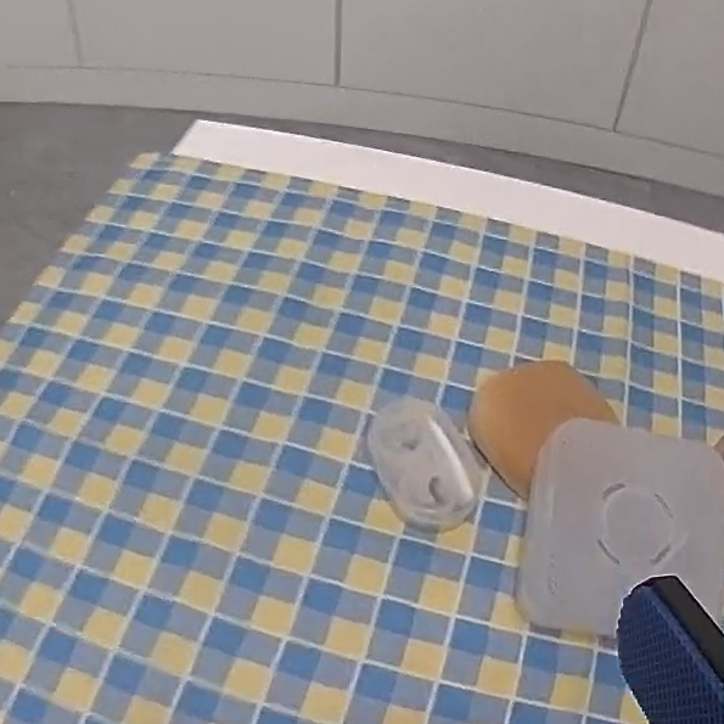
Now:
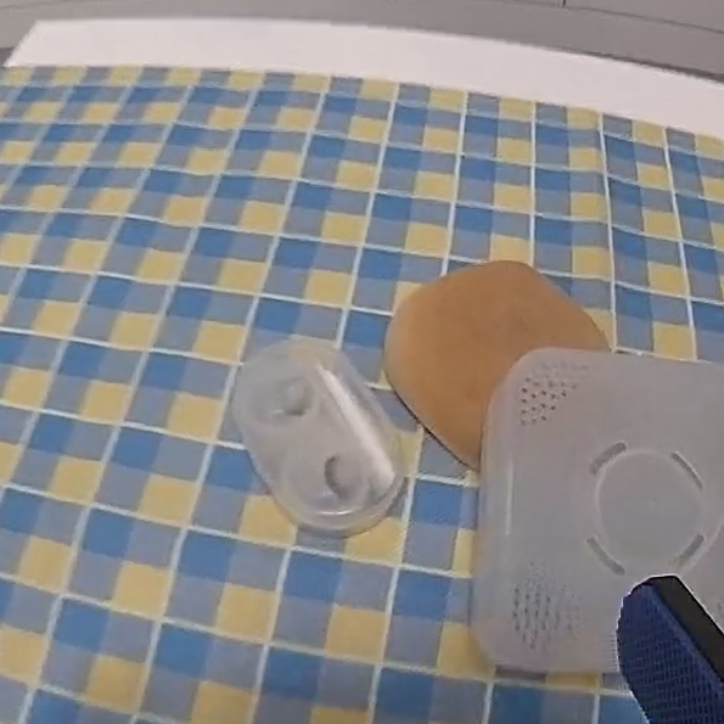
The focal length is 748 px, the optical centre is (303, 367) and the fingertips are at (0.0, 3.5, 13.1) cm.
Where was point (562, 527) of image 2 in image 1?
[581, 531]
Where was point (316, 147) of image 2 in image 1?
[425, 262]
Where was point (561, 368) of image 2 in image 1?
[586, 431]
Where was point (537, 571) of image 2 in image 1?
[562, 557]
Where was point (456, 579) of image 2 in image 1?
[508, 567]
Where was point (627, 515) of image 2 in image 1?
[624, 529]
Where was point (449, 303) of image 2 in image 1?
[514, 387]
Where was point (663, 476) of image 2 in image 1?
[648, 507]
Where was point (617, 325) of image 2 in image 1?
[627, 412]
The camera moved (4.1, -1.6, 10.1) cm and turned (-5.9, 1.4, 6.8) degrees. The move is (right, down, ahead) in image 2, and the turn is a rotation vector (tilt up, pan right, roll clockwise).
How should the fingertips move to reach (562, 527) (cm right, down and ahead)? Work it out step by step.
Match in image 1: (581, 531)
Lens distortion: large, but it mostly cancels out here
With the camera's turn undone = (581, 531) rotated by (5.9, -1.4, -6.8) degrees = (569, 419)
Disparity in y = 419 − 527 = -108 px
Pixels from centre = 419 − 367 = 52 px
Depth = (focal length × move down − pixels from centre × move ahead) ÷ disparity = (748 × (-1.6) − 52 × 10.1) ÷ (-108) = (-1196.8 − 525.2) ÷ (-108) = -1722 ÷ (-108) = 15.9 cm
Right of the camera ≈ 5.8 cm
Down from the camera ≈ 3.6 cm
From the fingertips = (right, down, depth) − fingertips = (5.8, 3.6, 15.9) − (0.0, 3.5, 13.1) = (5.8, 0.1, 2.8) cm
Between the fingers? no
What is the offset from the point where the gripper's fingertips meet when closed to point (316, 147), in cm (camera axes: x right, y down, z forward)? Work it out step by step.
Match in image 1: (425, 262)
Lens distortion: small
With the camera's turn undone = (425, 262) rotated by (5.9, -1.4, -6.8) degrees = (391, 170)
Disparity in x = 391 − 316 = 75 px
Pixels from centre = 391 − 303 = 88 px
Depth = (focal length × move right − pixels from centre × move ahead) ÷ disparity = (748 × 4.1 − 88 × 10.1) ÷ 75 = (3066.8 − 888.8) ÷ 75 = 2178 ÷ 75 = 29.0 cm
Right of the camera ≈ 0.5 cm
Down from the camera ≈ -8.8 cm
From the fingertips = (right, down, depth) − fingertips = (0.5, -8.8, 29.0) − (0.0, 3.5, 13.1) = (0.5, -12.3, 15.9) cm
Between the fingers? no
